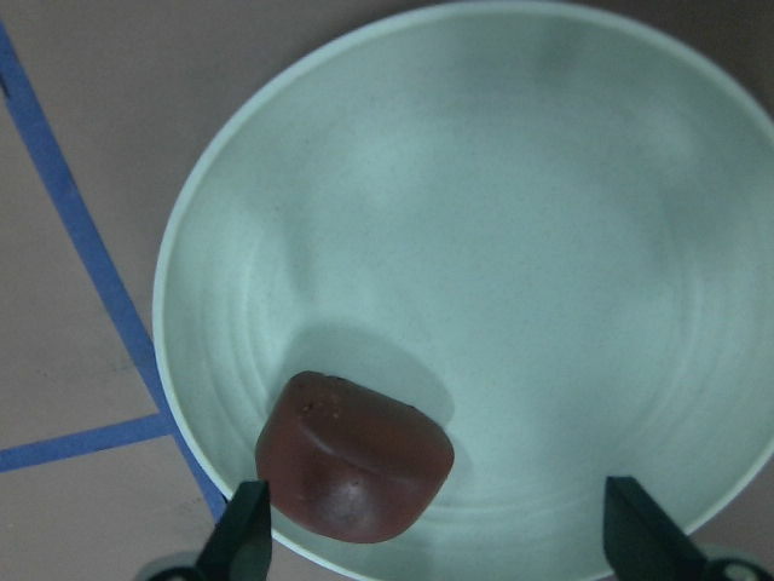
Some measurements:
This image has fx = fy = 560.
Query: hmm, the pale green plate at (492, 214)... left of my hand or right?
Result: The answer is right.
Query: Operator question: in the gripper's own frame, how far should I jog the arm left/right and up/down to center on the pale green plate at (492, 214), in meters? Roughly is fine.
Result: Shift 0.02 meters to the right and 0.08 meters up.
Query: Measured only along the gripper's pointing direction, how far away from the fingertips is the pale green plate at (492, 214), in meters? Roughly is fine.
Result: Estimated 0.02 meters.
